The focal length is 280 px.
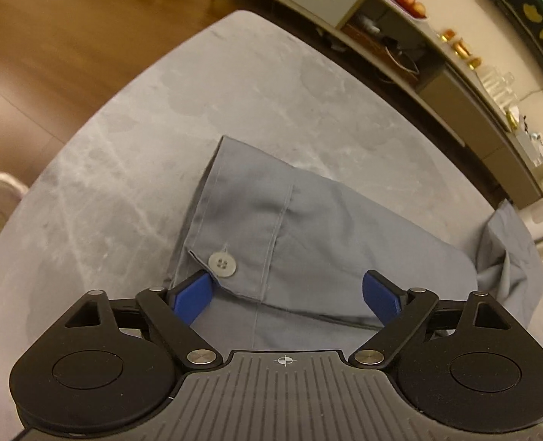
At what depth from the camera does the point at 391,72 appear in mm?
1191

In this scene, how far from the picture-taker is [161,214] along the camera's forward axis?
0.189m

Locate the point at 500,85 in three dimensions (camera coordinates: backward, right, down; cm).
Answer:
(-109.0, 131.5, -77.8)

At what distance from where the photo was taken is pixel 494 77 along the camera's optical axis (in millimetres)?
1116

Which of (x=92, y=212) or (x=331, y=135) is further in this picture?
(x=331, y=135)

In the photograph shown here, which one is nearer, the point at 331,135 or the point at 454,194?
the point at 331,135

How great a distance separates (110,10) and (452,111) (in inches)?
69.67

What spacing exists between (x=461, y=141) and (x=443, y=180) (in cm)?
126.7

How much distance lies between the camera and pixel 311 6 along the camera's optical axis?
110.3 cm

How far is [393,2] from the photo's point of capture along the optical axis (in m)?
1.008

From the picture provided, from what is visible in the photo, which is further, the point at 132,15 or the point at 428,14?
the point at 428,14

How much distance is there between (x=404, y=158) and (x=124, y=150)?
334 millimetres

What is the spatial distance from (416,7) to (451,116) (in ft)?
2.081

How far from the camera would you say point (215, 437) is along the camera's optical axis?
0.141 feet

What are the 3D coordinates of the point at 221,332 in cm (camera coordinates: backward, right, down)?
(-15.8, -3.0, 6.7)

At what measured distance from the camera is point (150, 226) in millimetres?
183

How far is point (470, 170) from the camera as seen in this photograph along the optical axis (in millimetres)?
1493

